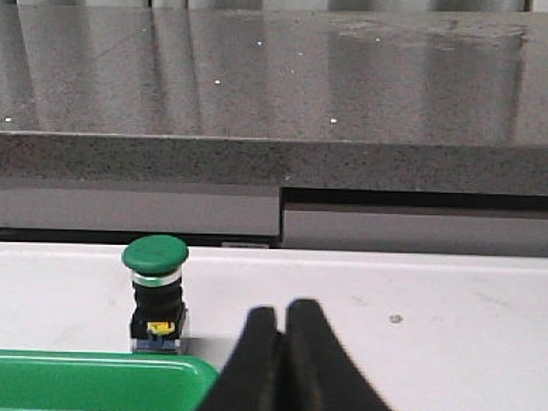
**In terms of distance from the camera, by what margin does point (55,218) exceed point (145,359)?
A: 3.9 in
B: 7.3 in**
B

**distance from camera to point (430,168)?
A: 20.4 in
B: 28.7 in**
A

**Nearer to camera: point (290,190), or point (330,20)?
A: point (290,190)
B: point (330,20)**
A

